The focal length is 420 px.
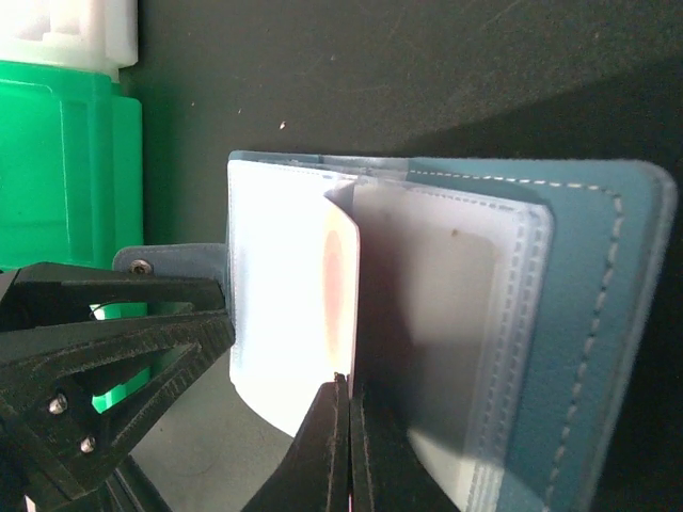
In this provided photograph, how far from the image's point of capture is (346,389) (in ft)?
0.28

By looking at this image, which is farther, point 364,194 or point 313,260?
point 313,260

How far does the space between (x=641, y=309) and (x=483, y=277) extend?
2.6cm

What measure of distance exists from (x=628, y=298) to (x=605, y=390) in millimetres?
16

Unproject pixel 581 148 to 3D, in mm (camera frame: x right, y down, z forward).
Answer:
(45, -20, 77)

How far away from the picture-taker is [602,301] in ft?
0.21

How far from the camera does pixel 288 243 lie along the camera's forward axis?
0.14 m

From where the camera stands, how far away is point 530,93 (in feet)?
0.27

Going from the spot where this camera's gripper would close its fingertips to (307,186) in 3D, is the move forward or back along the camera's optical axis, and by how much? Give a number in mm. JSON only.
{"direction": "forward", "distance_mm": 33}

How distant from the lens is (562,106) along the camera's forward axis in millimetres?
79

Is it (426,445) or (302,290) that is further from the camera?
(302,290)

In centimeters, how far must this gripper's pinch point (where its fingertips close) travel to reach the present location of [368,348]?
2.1

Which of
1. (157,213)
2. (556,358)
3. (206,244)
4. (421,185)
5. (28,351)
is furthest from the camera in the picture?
(157,213)

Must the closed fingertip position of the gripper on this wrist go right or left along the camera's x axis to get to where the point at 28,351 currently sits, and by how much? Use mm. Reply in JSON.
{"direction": "left", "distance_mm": 100}

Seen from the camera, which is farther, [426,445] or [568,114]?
[426,445]

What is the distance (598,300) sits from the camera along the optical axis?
6.5 centimetres

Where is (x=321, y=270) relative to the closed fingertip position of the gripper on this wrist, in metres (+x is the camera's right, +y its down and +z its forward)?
(-0.008, -0.029, 0.035)

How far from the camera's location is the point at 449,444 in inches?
3.68

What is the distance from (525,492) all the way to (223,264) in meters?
0.14

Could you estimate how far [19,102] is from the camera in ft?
1.06

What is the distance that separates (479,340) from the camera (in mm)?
84

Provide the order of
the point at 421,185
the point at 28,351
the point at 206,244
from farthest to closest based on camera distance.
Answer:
the point at 206,244 → the point at 28,351 → the point at 421,185

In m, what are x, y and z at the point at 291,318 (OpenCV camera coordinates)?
(-0.016, 0.021, 0.147)

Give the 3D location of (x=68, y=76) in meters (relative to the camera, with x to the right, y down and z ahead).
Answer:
(-0.139, -0.094, 0.213)

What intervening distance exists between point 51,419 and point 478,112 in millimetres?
164

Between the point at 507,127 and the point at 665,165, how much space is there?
29mm

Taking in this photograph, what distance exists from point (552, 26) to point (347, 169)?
5.8cm
